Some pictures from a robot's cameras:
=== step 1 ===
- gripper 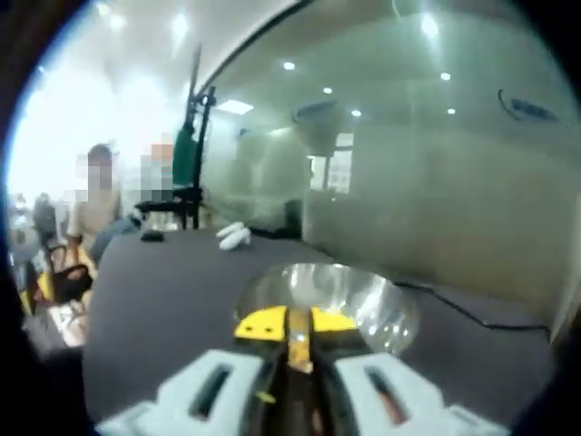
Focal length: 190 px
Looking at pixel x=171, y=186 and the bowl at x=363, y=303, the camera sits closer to the bowl at x=363, y=303.
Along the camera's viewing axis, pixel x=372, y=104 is 503 millimetres out.
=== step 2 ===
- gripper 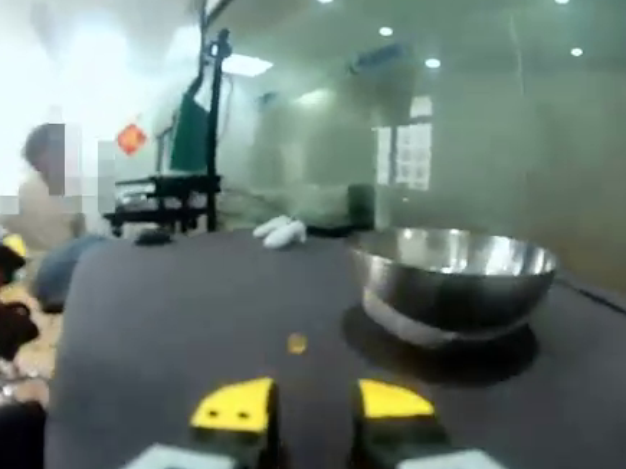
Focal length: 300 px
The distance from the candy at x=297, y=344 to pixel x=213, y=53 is 1039 millimetres.
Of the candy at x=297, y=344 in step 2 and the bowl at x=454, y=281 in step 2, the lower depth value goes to the bowl.
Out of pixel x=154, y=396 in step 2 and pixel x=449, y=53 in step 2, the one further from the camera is pixel x=449, y=53 in step 2.
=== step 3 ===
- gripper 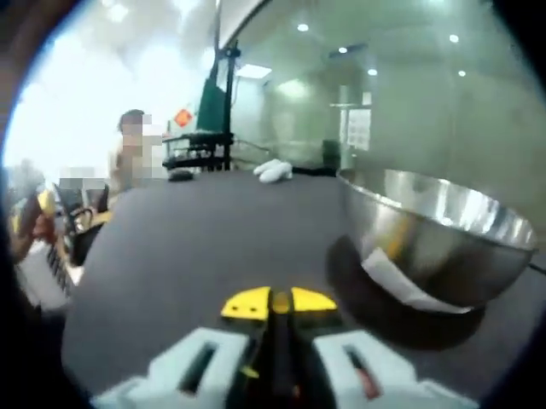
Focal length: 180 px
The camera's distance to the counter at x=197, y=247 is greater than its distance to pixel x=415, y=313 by 88 millimetres.
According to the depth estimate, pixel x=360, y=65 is 452 millimetres from the camera.
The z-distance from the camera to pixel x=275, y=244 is 201 millimetres.
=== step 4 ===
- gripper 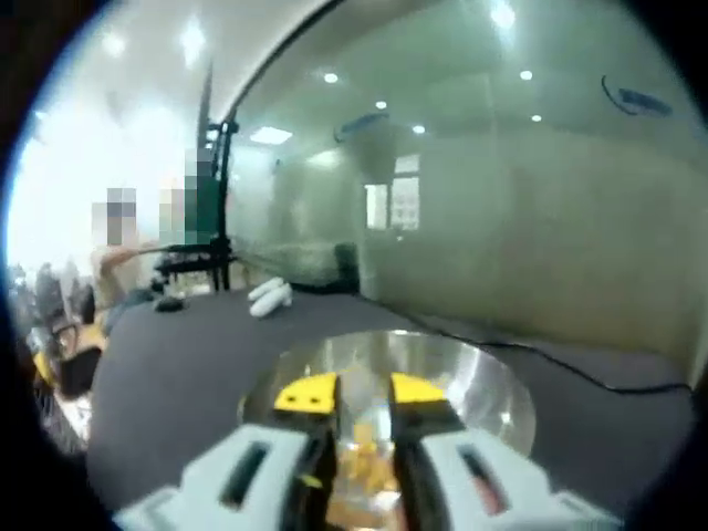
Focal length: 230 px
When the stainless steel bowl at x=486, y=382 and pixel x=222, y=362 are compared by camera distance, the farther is pixel x=222, y=362.
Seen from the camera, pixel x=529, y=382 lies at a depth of 235 millimetres.
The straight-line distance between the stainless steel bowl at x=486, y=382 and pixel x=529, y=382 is 166 millimetres.
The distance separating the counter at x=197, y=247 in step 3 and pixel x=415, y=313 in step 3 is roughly 222 millimetres.
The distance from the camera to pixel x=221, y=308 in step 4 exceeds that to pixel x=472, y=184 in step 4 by 85 millimetres.
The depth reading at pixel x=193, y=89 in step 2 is 782 millimetres.
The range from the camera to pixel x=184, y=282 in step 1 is 332 millimetres.
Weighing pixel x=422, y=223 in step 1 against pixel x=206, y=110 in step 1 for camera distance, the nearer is pixel x=422, y=223 in step 1.
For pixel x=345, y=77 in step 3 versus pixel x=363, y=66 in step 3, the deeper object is pixel x=345, y=77 in step 3.
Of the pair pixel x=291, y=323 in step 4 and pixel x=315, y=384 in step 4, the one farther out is pixel x=291, y=323 in step 4.
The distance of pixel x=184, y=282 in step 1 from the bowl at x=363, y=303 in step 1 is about 340 millimetres.
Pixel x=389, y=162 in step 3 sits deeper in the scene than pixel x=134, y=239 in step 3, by 313 millimetres.
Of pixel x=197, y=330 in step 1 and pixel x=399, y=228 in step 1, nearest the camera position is pixel x=197, y=330 in step 1.
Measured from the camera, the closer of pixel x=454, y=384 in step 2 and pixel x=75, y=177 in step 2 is pixel x=454, y=384 in step 2.
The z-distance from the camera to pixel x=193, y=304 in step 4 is 516 millimetres.
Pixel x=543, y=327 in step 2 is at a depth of 260 millimetres.
